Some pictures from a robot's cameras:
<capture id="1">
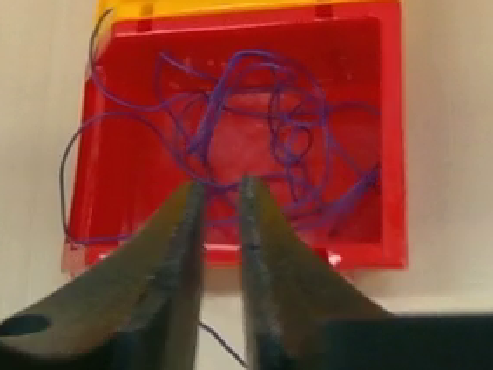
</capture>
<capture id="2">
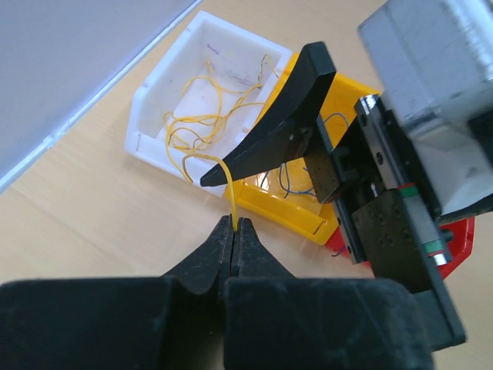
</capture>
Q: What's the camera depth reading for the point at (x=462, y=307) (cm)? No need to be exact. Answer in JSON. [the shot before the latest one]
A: {"estimate_cm": 34}
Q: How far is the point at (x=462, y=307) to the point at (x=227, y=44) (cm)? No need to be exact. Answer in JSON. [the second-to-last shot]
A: {"estimate_cm": 17}
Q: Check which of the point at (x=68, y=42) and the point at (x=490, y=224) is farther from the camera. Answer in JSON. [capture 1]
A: {"estimate": "point at (x=68, y=42)"}
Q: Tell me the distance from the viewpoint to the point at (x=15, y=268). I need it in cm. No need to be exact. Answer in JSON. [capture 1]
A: {"estimate_cm": 41}
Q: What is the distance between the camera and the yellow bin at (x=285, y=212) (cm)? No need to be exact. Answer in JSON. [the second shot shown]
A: {"estimate_cm": 31}
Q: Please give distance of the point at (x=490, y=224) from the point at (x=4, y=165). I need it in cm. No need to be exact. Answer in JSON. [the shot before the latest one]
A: {"estimate_cm": 29}
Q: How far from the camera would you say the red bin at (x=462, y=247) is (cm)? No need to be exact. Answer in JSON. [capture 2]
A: {"estimate_cm": 29}
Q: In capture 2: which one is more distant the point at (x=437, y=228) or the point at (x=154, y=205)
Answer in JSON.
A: {"estimate": "point at (x=154, y=205)"}
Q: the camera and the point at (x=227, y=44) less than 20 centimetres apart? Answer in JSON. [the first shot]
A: {"estimate": false}
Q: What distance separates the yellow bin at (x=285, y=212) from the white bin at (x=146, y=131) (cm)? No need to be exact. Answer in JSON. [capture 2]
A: {"estimate_cm": 18}
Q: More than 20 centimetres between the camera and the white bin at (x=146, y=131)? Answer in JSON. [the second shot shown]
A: {"estimate": true}
